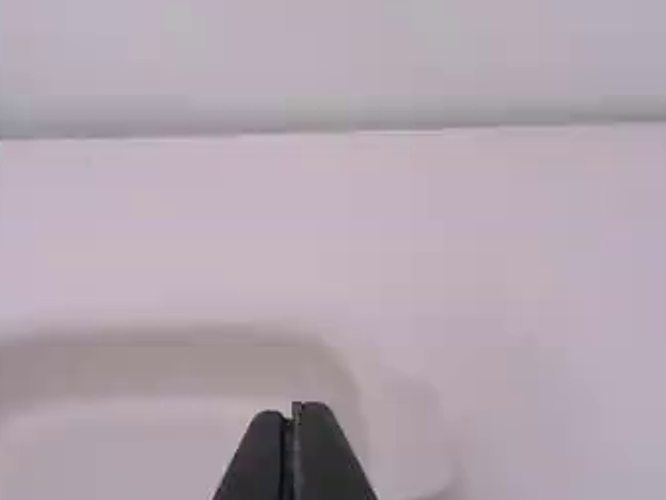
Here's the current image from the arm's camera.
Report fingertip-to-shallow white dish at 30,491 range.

Distance is 26.4 cm.

